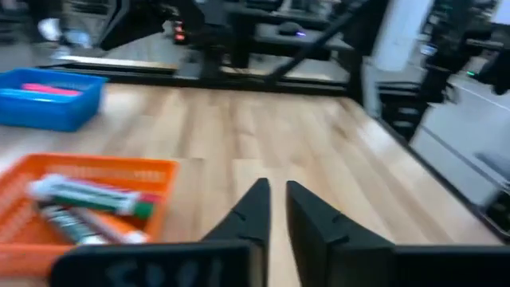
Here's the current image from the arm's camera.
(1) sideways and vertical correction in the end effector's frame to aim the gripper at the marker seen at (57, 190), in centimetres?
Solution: 20.1 cm to the left, 6.7 cm down.
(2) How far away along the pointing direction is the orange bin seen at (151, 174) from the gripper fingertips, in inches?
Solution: About 5.9 in.
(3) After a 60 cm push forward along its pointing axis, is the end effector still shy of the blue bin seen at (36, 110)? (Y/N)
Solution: N.
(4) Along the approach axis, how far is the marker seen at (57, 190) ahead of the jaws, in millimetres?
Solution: About 117 mm.
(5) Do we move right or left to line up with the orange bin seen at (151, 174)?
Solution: Left.
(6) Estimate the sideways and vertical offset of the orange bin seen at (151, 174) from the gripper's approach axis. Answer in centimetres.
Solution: 12.3 cm to the left, 6.7 cm down.
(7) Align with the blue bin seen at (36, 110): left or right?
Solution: Left.
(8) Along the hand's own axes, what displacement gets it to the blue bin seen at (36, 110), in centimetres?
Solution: 33.9 cm to the left, 2.4 cm down, 27.5 cm forward.
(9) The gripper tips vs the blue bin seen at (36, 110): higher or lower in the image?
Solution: Lower.
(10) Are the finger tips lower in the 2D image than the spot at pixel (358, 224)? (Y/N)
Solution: N.
